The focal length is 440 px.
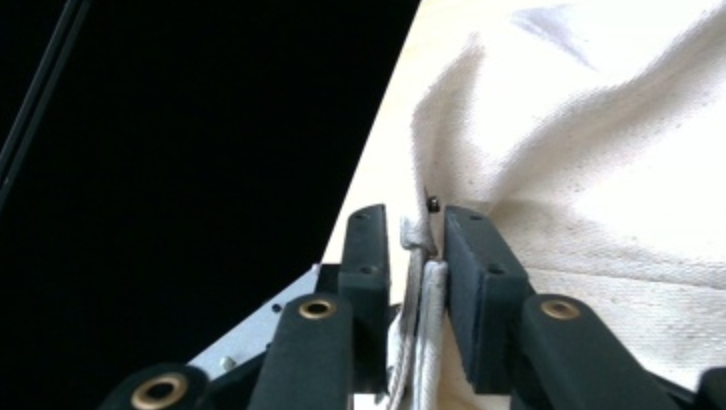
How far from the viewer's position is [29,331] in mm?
947

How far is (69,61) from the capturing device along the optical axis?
35.32 inches

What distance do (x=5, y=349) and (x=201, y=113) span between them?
0.651 metres

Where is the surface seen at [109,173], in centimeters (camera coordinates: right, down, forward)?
(-55.7, -7.0, 97.0)

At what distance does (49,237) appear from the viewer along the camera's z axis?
36.74 inches

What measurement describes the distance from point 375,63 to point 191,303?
2.727 ft

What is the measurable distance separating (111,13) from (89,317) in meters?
0.667

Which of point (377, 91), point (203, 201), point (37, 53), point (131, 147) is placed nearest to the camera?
point (37, 53)

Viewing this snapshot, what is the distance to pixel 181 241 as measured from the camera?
3.524 ft

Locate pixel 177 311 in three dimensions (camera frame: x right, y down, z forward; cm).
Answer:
(-46.7, 26.7, 110.0)

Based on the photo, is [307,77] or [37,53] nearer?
[37,53]

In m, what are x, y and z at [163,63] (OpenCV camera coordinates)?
(-0.445, -0.317, 0.986)

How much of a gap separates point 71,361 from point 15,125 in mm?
530

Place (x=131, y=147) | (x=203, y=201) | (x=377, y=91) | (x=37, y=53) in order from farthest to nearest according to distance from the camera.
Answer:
(x=377, y=91), (x=203, y=201), (x=131, y=147), (x=37, y=53)

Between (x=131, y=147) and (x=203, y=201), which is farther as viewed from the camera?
(x=203, y=201)

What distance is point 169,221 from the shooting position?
1.051 m

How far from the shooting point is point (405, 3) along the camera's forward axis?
4.256 feet

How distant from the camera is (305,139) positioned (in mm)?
1198

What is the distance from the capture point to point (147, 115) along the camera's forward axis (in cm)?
98.7

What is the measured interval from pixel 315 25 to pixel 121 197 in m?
0.640

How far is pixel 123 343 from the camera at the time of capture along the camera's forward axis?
1.050 meters

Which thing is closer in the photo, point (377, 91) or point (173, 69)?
point (173, 69)

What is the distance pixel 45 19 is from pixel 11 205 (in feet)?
1.224
